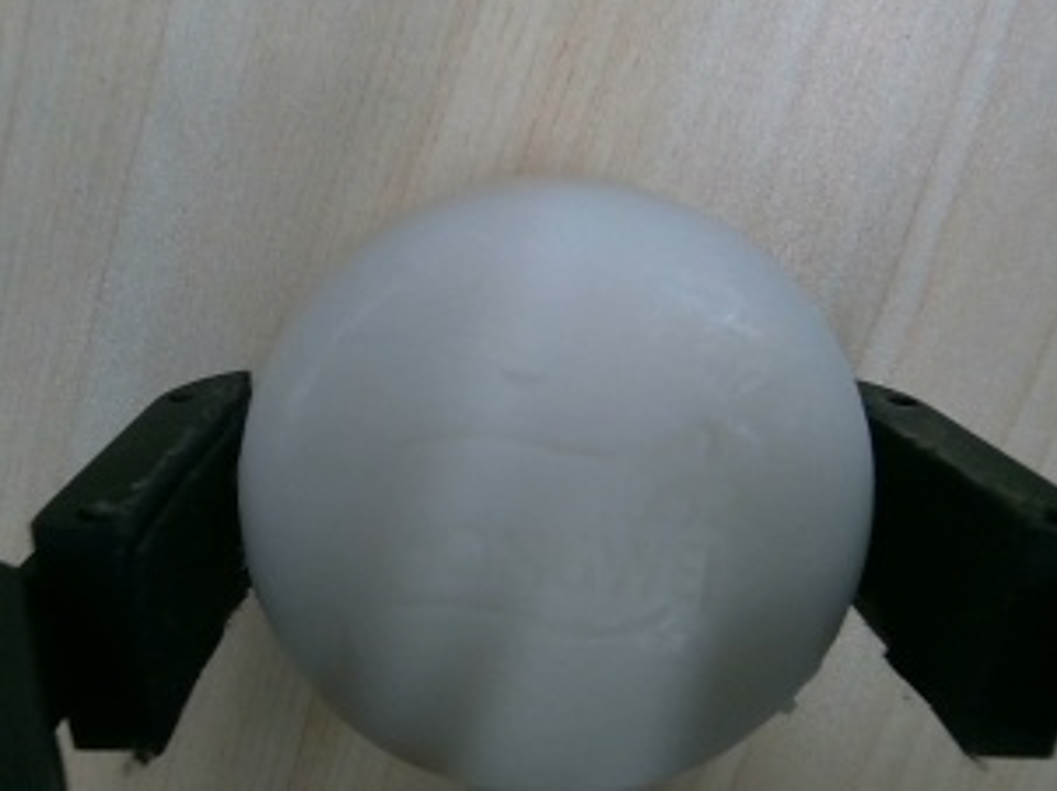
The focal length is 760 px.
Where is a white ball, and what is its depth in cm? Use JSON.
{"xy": [558, 474], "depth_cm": 6.9}
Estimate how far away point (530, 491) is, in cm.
6.9
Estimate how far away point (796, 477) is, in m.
0.072
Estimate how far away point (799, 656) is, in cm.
7.4
